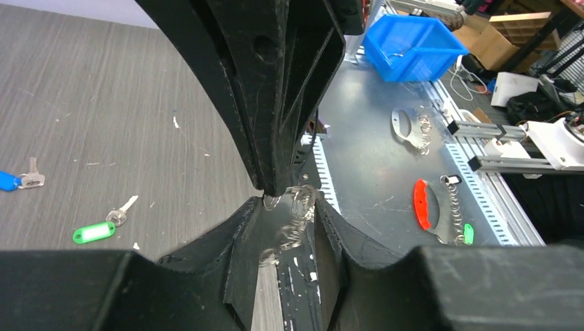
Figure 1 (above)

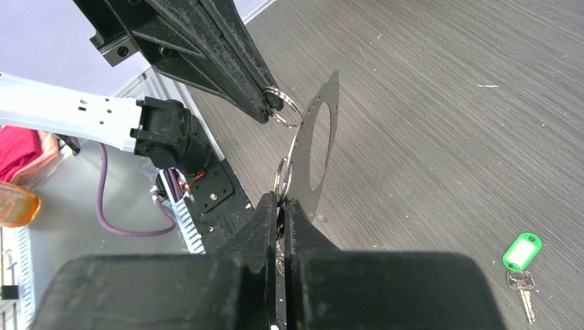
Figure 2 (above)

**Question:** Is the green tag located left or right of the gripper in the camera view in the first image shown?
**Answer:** left

